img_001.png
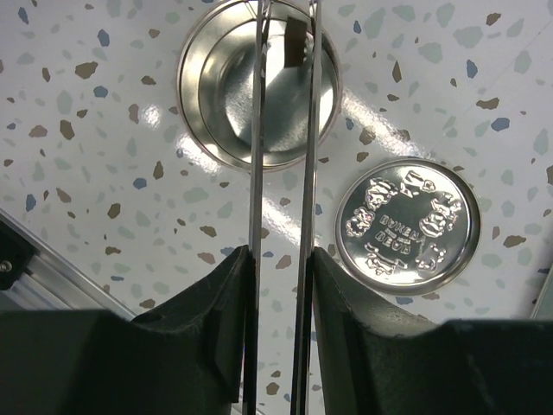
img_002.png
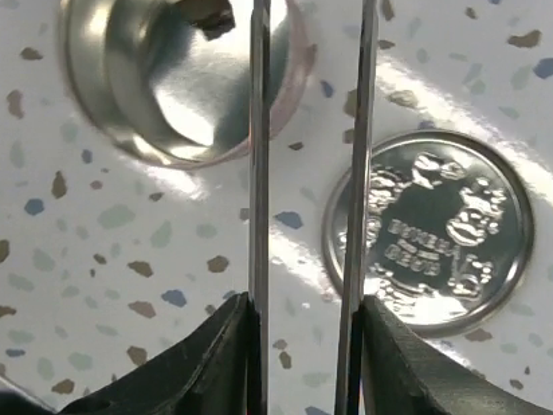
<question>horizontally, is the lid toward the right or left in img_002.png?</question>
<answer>Right.</answer>
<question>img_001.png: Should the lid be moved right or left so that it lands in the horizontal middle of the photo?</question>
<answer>Left.</answer>
